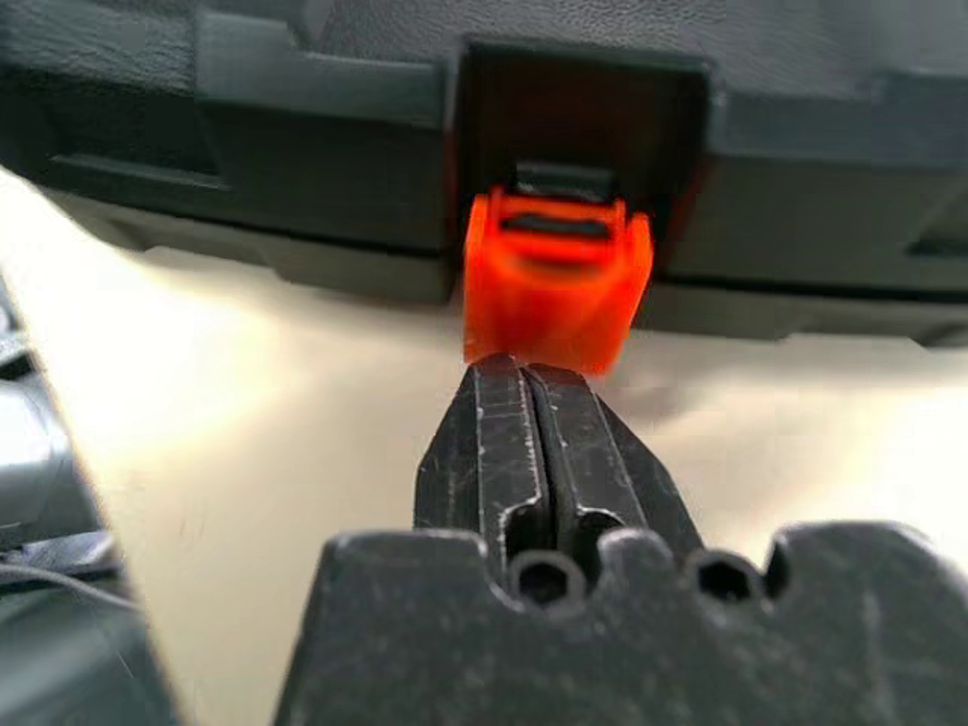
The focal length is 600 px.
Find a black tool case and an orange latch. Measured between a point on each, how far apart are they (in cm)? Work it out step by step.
Black tool case: pixel (318, 139), depth ≈ 8.8 cm
Orange latch: pixel (555, 279), depth ≈ 9.4 cm
Gap in the image plane ≈ 4.1 cm
Depth gap = 9.4 - 8.8 = 0.6 cm
Straight-line distance = √(gap in the image plane² + depth gap²) = √(4.1² + 0.6²) = 4.1 cm
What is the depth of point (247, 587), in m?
0.116
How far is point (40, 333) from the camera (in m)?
0.136
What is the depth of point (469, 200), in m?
0.103
